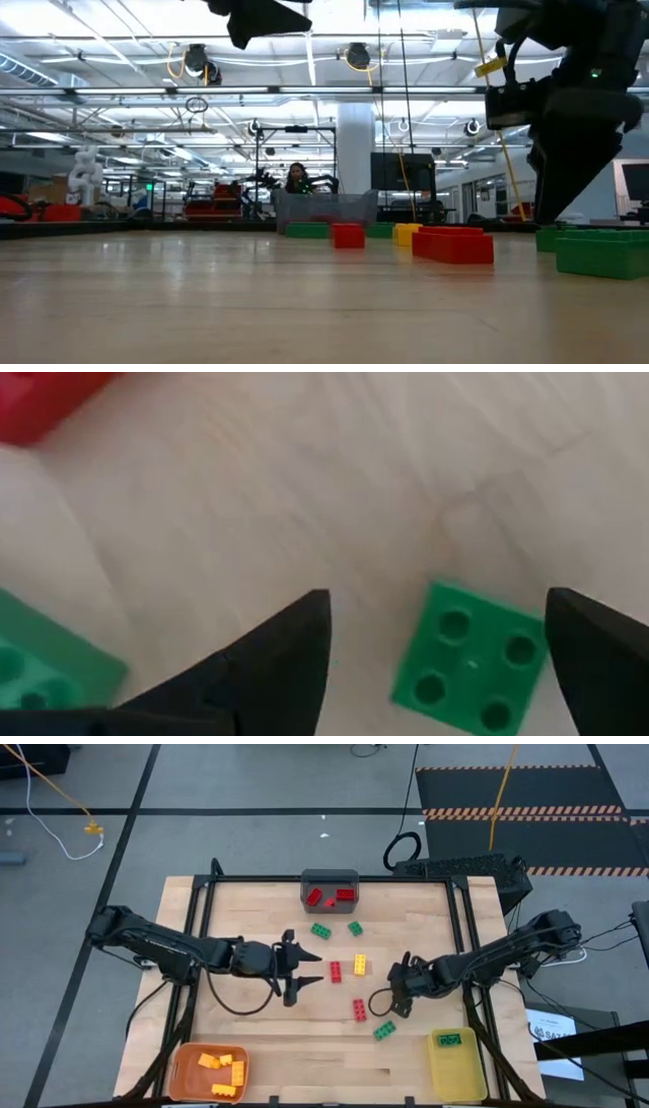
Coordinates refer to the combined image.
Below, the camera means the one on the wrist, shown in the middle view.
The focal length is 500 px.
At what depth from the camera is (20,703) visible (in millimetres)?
139

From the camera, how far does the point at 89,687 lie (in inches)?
5.57

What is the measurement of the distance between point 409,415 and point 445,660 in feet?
0.212

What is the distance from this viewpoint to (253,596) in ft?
0.472

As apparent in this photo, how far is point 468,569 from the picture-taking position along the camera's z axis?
130 mm

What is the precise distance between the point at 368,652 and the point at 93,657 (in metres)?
0.078

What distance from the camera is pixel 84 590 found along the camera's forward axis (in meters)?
0.156

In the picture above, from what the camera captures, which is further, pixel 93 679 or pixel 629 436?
pixel 93 679

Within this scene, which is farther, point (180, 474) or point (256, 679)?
point (180, 474)

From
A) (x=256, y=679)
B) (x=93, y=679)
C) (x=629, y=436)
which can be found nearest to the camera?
(x=256, y=679)

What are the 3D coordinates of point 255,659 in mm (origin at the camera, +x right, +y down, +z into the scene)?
(-10, 15, 75)

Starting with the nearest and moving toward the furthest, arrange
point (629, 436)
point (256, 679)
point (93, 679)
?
point (256, 679)
point (629, 436)
point (93, 679)

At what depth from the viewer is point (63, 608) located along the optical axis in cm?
15.8

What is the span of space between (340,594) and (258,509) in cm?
3.3

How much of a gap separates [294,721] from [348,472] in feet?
0.240

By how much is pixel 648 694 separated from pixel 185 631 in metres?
0.119

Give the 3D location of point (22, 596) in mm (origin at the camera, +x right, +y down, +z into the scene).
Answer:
(-89, 12, 161)

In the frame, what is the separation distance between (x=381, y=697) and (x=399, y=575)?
0.034 metres

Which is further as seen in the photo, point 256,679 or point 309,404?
point 309,404

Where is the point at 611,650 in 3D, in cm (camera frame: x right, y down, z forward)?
(4.6, 1.5, 7.4)

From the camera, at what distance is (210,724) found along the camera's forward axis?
0.055m

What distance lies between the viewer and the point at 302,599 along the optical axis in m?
0.101

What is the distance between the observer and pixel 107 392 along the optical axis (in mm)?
150
